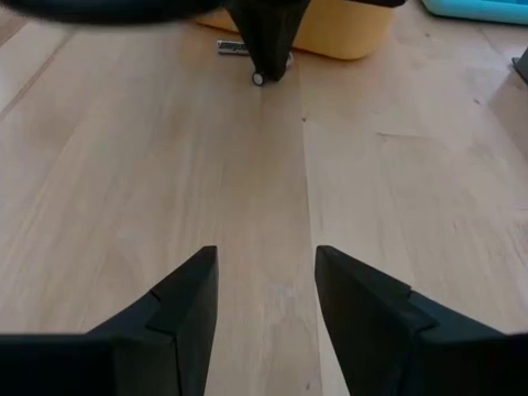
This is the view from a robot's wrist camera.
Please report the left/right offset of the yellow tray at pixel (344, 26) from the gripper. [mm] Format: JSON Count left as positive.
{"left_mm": -69}
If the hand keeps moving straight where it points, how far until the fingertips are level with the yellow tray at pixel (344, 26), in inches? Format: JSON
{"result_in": 7.3}
